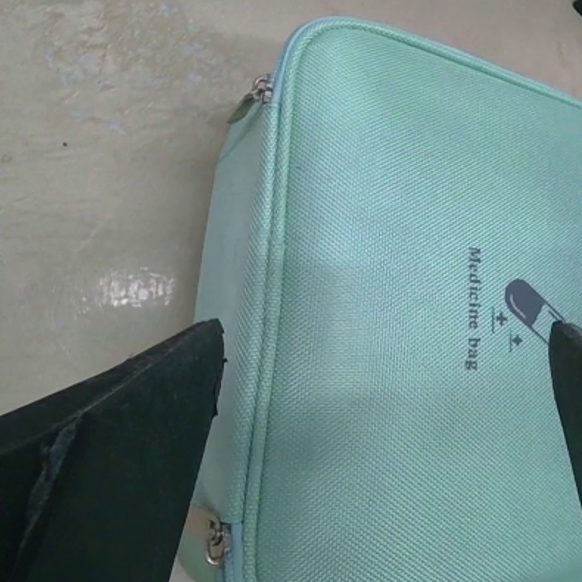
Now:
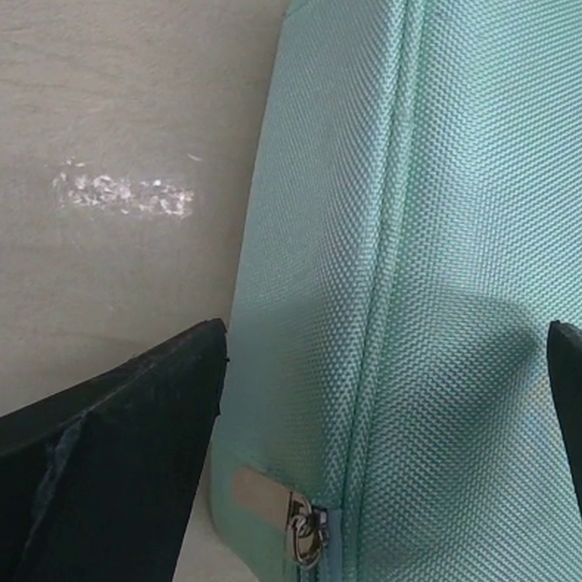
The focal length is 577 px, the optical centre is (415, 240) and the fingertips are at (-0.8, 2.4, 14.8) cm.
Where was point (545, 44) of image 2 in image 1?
[385, 175]
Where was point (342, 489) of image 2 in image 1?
[243, 508]
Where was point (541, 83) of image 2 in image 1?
[382, 203]
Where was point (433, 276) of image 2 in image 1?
[304, 350]
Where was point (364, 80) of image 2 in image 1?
[250, 218]
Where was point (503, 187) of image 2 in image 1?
[354, 282]
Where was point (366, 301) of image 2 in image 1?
[256, 371]
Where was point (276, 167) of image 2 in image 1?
[211, 277]
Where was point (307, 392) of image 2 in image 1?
[222, 431]
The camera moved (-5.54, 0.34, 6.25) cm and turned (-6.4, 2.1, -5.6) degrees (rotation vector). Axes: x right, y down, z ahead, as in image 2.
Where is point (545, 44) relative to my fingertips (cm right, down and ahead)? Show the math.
In image 1: (385, 175)
Lens distortion: small
Without the rotation = (385, 175) rotated by (6.4, -2.1, 5.6) degrees = (373, 105)
Parallax in x = 373 − 545 = -172 px
Pixels from centre = 373 − 415 = -42 px
Depth = (focal length × move right − pixels from centre × move ahead) ÷ parallax = (577 × (-5.54) − (-42) × 6.25) ÷ (-172) = (-3196.58 − (-262.5)) ÷ (-172) = -2934.08 ÷ (-172) = 17.1 cm
Right of the camera = (x − centre x) × depth ÷ focal length = (545 − 415) × 17.1 ÷ 577 = 3.9 cm
Down from the camera = (y − centre y) × depth ÷ focal length = (44 − 240) × 17.1 ÷ 577 = -5.8 cm
From the fingertips = (right, down, depth) − fingertips = (3.9, -5.8, 17.1) − (-0.8, 2.4, 14.8) = (4.7, -8.2, 2.3) cm
Is that point where the fingertips would close? no
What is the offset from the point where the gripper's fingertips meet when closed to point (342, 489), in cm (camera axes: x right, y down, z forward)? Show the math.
In image 1: (243, 508)
Lens distortion: small
Without the rotation = (243, 508) rotated by (6.4, -2.1, 5.6) degrees = (206, 418)
Parallax in x = 206 − 342 = -136 px
Pixels from centre = 206 − 415 = -209 px
Depth = (focal length × move right − pixels from centre × move ahead) ÷ parallax = (577 × (-5.54) − (-209) × 6.25) ÷ (-136) = (-3196.58 − (-1306.25)) ÷ (-136) = -1890.33 ÷ (-136) = 13.9 cm
Right of the camera = (x − centre x) × depth ÷ focal length = (342 − 415) × 13.9 ÷ 577 = -1.8 cm
Down from the camera = (y − centre y) × depth ÷ focal length = (489 − 240) × 13.9 ÷ 577 = 6.0 cm
From the fingertips = (right, down, depth) − fingertips = (-1.8, 6.0, 13.9) − (-0.8, 2.4, 14.8) = (-1.0, 3.6, -0.9) cm
Is that point where the fingertips would close? maybe
